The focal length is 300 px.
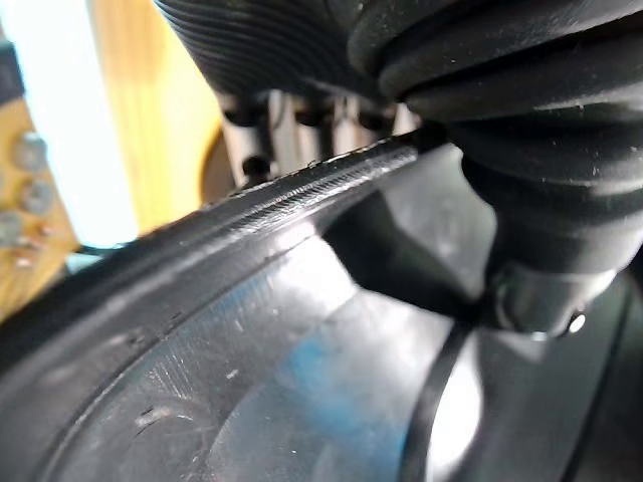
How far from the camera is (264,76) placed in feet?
0.252

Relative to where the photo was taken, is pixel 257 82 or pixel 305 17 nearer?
pixel 305 17

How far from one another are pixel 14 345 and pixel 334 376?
0.064m

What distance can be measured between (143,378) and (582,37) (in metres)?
0.089

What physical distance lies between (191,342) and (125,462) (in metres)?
0.018

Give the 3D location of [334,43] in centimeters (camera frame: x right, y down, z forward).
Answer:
(0.1, -4.0, 6.0)

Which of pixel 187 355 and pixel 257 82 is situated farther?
pixel 257 82

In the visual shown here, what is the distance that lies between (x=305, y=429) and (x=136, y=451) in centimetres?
3.6

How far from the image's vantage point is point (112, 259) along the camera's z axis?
0.036m

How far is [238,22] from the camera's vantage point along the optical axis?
54 millimetres

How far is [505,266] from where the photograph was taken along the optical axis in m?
0.080

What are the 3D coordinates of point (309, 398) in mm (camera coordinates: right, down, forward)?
(-5, 34, 70)

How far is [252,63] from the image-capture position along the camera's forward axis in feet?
0.224

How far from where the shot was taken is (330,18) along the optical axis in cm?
5.5

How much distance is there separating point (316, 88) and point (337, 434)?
3.54 inches

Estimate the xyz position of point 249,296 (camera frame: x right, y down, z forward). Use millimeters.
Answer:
(-17, 10, 64)

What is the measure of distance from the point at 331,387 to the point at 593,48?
8.6 cm

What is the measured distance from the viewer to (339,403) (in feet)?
0.265

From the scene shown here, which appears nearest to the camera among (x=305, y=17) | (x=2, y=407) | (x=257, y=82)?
(x=2, y=407)

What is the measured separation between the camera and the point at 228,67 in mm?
69

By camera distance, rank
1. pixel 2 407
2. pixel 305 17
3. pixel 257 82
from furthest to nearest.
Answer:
pixel 257 82 > pixel 305 17 > pixel 2 407

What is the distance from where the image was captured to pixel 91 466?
40 mm

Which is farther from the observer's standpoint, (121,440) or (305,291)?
(305,291)
